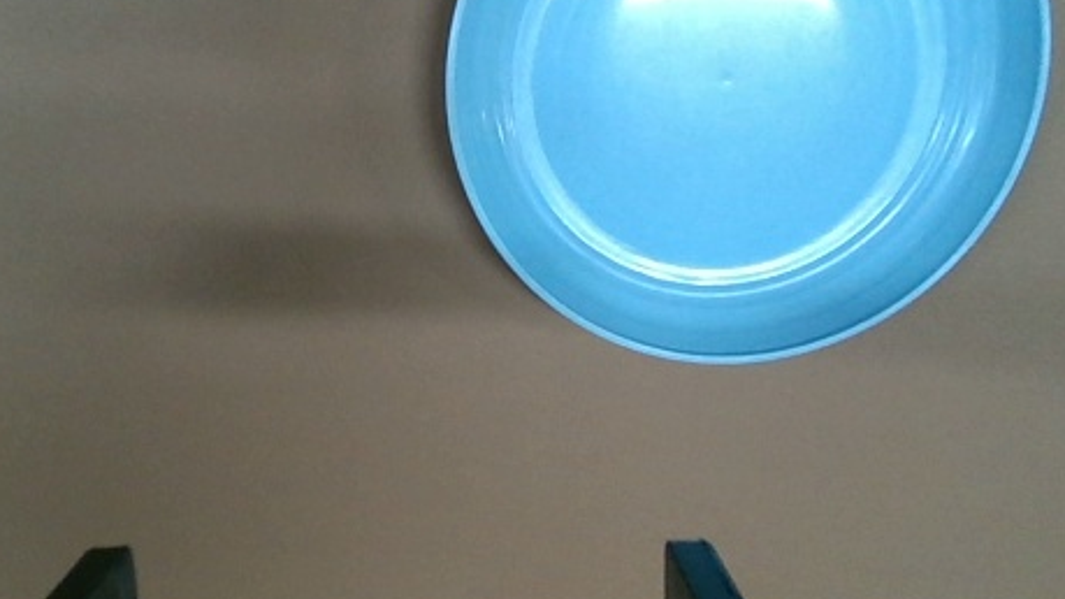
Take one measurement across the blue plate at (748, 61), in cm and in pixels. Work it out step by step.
Physical size ≈ 19.4 cm
Edge pixels: (448, 61), (1047, 61)
Size in the image = 1047 − 448 = 599 px
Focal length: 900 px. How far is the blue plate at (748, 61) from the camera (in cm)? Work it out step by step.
Depth = focal length × physical size / size in the image = 900 × 19.4 / 599 = 29.1 cm
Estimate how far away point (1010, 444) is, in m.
0.349
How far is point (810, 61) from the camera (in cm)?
30.8
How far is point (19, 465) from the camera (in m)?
0.365
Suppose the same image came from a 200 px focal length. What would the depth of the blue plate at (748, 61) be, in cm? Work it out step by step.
Depth = focal length × physical size / size in the image = 200 × 19.4 / 599 = 6.5 cm
